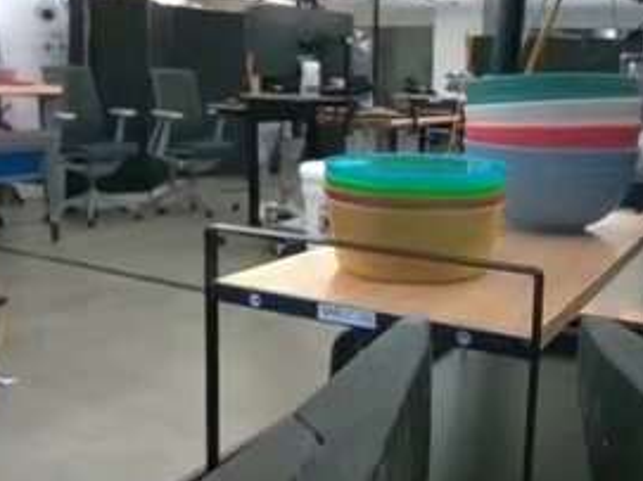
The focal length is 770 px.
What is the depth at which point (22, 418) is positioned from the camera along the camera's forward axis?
2623 millimetres

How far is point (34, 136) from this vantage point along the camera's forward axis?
422.9 cm

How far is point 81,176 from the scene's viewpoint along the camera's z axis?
4571 millimetres

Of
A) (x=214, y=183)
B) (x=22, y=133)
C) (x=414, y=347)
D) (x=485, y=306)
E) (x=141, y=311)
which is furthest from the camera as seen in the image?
(x=214, y=183)

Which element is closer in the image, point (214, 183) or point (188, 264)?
point (188, 264)

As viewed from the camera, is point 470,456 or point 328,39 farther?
point 328,39

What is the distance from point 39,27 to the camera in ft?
18.132

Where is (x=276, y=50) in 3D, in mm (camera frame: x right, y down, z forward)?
(-237, -1063, 4347)

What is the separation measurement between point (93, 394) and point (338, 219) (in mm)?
2483

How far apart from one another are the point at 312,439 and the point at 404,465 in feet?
0.039

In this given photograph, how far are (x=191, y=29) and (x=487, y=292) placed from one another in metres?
4.547

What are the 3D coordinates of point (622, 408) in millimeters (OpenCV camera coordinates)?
(33, 19, 82)

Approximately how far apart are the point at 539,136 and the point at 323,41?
13.253 ft

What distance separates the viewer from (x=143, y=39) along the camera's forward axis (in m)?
4.537

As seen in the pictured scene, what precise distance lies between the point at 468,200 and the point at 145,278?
3.863m

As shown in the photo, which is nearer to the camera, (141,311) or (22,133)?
(141,311)

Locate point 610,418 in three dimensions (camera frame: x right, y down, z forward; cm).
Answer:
(3.3, 2.1, 8.6)

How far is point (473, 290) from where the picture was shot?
17.39 inches

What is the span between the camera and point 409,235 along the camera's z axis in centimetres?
44.1

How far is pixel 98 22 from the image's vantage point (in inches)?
178.73

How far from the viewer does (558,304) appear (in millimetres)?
416

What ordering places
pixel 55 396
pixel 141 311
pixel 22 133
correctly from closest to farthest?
1. pixel 55 396
2. pixel 141 311
3. pixel 22 133

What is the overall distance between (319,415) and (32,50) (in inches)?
233.51
